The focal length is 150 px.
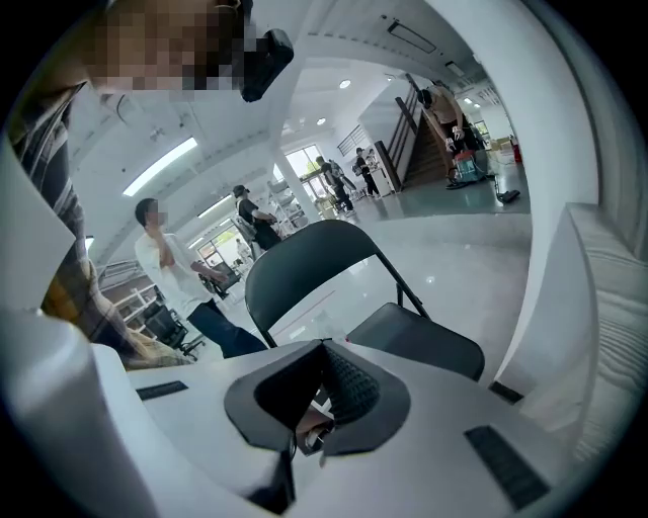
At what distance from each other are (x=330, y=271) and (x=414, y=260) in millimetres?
1274

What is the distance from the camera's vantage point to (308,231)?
47.2 cm

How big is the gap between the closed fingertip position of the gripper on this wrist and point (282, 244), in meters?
0.390

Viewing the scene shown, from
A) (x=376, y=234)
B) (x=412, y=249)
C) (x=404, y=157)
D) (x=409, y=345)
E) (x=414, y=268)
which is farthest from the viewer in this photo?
(x=404, y=157)

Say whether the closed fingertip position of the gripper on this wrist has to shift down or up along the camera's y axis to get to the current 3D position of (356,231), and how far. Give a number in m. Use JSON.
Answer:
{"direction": "up", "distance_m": 0.154}

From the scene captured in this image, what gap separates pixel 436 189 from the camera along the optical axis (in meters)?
1.973

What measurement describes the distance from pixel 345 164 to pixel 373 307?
14.406 feet

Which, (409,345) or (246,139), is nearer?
(409,345)

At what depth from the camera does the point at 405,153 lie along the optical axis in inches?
126.12

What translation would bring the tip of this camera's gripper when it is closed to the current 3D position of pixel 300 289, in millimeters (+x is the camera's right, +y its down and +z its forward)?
(-63, 27, 327)

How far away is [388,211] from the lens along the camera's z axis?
2.214 meters

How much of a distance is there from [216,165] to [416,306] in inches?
143.77

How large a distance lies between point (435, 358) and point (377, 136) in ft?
14.354

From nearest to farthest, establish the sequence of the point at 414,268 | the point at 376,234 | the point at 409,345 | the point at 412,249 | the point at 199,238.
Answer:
the point at 409,345, the point at 414,268, the point at 412,249, the point at 376,234, the point at 199,238

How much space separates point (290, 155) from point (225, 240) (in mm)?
3097

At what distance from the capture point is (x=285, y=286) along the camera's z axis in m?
0.432

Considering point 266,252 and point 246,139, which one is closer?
point 266,252

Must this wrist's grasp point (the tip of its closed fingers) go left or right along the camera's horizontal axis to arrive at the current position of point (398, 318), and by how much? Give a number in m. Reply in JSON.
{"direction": "right", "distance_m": 0.258}

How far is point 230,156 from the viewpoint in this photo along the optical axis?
7.597ft

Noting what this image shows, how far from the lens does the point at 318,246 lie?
0.463m

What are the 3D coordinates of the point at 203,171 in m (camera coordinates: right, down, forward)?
(-2.281, -1.713, 2.172)

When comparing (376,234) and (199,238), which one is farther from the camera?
(199,238)

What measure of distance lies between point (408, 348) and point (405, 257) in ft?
4.384

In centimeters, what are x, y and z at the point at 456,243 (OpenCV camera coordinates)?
(127.6, -18.5, 120.6)

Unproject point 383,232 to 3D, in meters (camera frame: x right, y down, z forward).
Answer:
(0.831, -0.426, 2.056)

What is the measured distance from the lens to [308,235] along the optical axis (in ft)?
1.538

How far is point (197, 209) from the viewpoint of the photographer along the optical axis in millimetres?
3254
